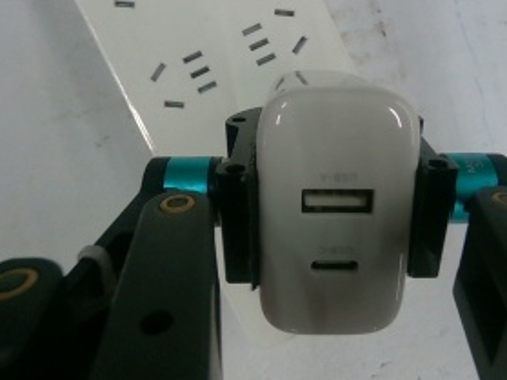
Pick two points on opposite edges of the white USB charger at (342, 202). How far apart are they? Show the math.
Real size ≈ 3.4 cm
Opposite edges: (260, 202), (411, 202)
Size in the image = 411 − 260 = 151 px
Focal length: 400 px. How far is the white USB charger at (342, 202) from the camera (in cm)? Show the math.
Depth = focal length × real size ÷ size in the image = 400 × 3.4 ÷ 151 = 9.0 cm
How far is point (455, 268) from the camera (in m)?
0.193
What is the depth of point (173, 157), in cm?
9.9
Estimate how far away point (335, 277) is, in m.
0.094
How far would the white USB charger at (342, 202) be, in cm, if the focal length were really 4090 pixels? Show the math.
Depth = focal length × real size ÷ size in the image = 4090 × 3.4 ÷ 151 = 92.1 cm
